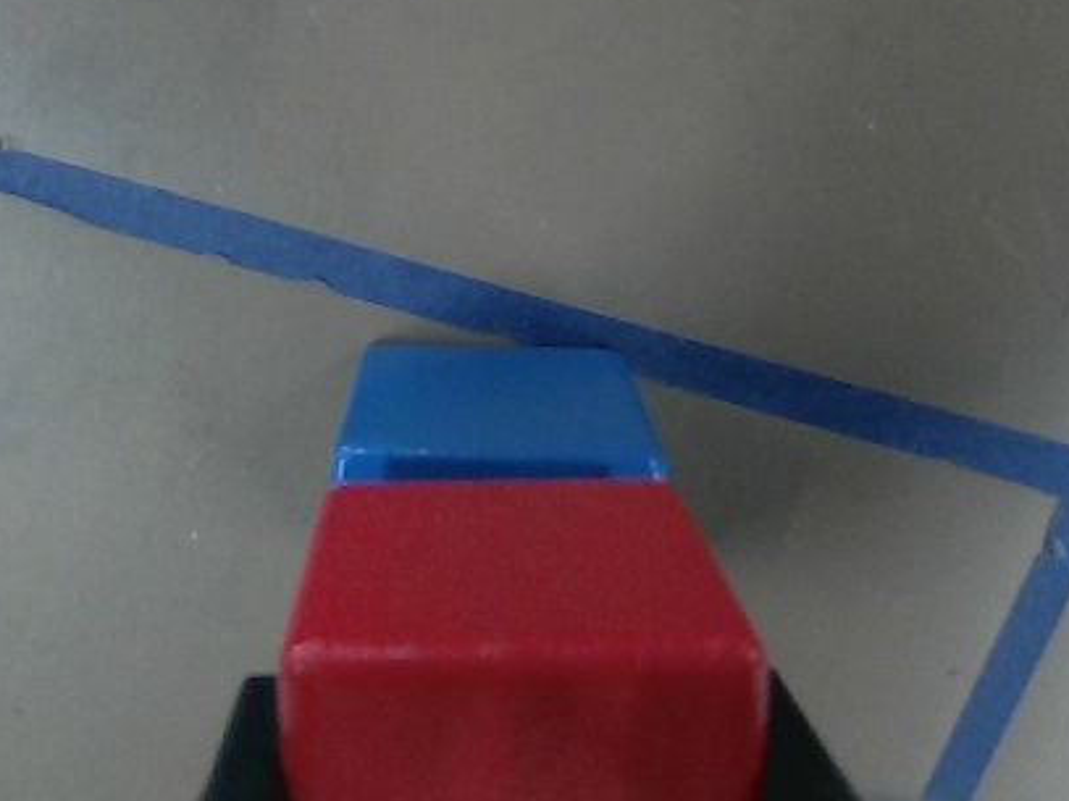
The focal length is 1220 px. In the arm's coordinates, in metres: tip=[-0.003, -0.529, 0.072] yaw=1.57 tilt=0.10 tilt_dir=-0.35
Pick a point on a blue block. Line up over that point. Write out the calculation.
Blue block: pixel (442, 413)
Going straight down, the gripper lands at: (505, 736)
Offset right in the image: about -0.008 m
Offset up in the image: about 0.032 m
Image right, in the arm's axes = (cos(yaw), sin(yaw)) = (cos(1.57), sin(1.57)) = (0.001, 1.000)
Image up, in the arm's axes = (-sin(yaw), cos(yaw)) = (-1.000, 0.001)
Move = offset right * image right + offset up * image up = -0.008 * (0.001, 1.000) + 0.032 * (-1.000, 0.001) = (-0.032, -0.008) m
Goal = tip + move = (-0.003, -0.529) + (-0.032, -0.008) = (-0.035, -0.537) m
Distance to move = sqrt((-0.032)^2 + (-0.008)^2) = 0.033 m
Lined up before moving (within 0.02 m)? 0.033 >= 0.02, so no
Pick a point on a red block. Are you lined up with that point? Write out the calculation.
Red block: pixel (523, 663)
Going straight down, the gripper lands at: (505, 736)
Offset right in the image: about 0.001 m
Offset up in the image: about 0.025 m
Image right, in the arm's axes = (cos(yaw), sin(yaw)) = (cos(1.57), sin(1.57)) = (0.001, 1.000)
Image up, in the arm's axes = (-sin(yaw), cos(yaw)) = (-1.000, 0.001)
Move = offset right * image right + offset up * image up = 0.001 * (0.001, 1.000) + 0.025 * (-1.000, 0.001) = (-0.025, 0.001) m
Goal = tip + move = (-0.003, -0.529) + (-0.025, 0.001) = (-0.028, -0.528) m
Distance to move = sqrt((-0.025)^2 + 0.001^2) = 0.025 m
Lined up (within 0.02 m)? 0.025 >= 0.02, so no
